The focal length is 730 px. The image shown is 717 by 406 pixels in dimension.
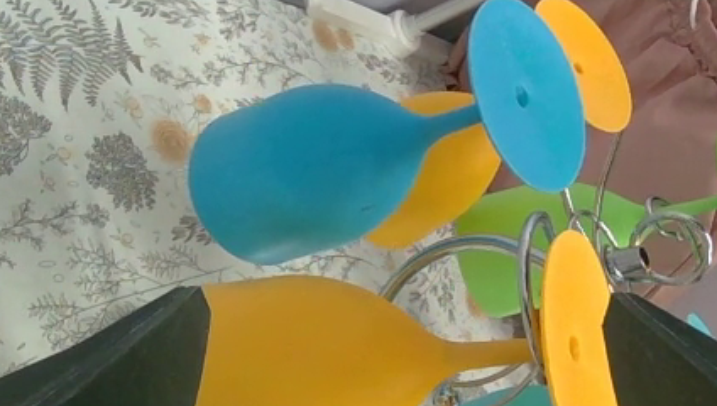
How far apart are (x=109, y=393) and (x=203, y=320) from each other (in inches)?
1.85

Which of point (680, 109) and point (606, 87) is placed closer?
point (606, 87)

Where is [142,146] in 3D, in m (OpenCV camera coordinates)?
(-0.165, -0.044, 0.574)

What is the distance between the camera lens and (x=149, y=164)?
1.882ft

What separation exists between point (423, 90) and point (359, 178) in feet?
2.228

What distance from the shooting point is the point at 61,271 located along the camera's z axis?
1.594ft

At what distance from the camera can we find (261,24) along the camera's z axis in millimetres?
749

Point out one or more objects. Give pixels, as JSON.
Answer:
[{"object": "orange glass", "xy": [340, 371]}]

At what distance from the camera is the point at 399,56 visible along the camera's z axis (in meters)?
0.949

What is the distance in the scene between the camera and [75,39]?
22.21 inches

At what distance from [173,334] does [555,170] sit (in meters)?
0.176

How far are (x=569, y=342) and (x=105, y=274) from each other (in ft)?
1.207

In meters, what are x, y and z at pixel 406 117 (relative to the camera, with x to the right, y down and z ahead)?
(0.021, -0.037, 0.312)

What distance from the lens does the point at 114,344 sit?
11.2cm

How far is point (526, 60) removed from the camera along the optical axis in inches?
10.80

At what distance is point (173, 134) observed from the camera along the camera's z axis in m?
0.603

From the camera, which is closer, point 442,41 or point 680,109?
point 680,109

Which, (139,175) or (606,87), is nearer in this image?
(606,87)
